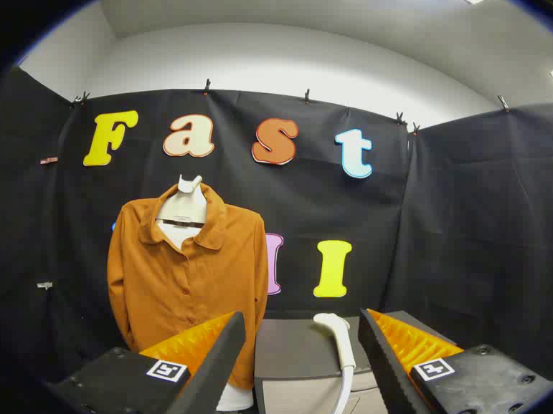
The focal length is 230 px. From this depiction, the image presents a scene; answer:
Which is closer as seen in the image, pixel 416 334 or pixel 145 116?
pixel 416 334

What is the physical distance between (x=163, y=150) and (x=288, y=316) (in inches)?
41.49

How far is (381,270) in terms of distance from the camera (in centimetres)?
109.0

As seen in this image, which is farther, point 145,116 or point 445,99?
point 445,99

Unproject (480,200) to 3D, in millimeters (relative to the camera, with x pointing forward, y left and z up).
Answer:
(709, -849, 50)

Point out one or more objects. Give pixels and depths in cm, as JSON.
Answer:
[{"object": "grey cabinet", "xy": [307, 381], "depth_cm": 35.8}, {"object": "orange shirt", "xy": [187, 278], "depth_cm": 53.8}]

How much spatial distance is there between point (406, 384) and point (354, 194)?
3.568 feet

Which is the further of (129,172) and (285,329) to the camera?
(129,172)

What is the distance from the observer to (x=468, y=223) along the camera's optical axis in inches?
29.64

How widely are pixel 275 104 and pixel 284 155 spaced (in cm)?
31.6

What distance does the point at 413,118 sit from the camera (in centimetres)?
118.1

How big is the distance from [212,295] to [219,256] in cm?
12.0

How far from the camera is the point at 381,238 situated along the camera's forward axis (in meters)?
1.096

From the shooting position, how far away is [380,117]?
113.0 cm

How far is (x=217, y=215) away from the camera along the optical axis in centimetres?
57.1

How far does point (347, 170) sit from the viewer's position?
41.84 inches

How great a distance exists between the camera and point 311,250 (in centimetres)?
103.6

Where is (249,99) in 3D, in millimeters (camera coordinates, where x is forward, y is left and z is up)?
(1037, 144, 602)
